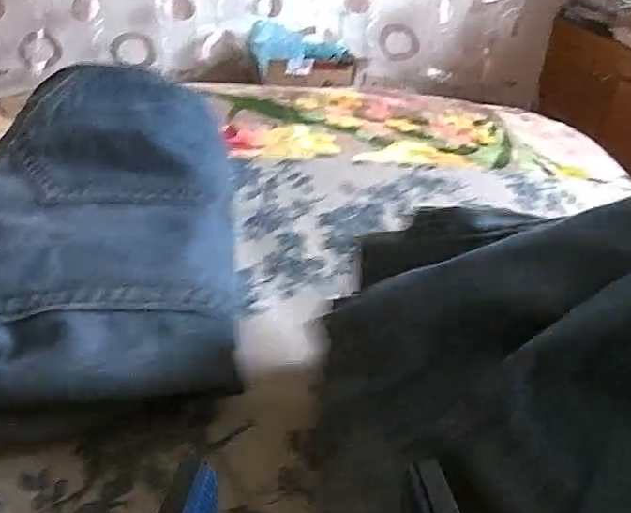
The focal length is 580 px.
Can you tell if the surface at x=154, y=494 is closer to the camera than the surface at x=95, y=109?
yes
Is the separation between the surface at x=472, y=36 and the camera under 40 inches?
no
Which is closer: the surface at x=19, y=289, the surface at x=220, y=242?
the surface at x=19, y=289
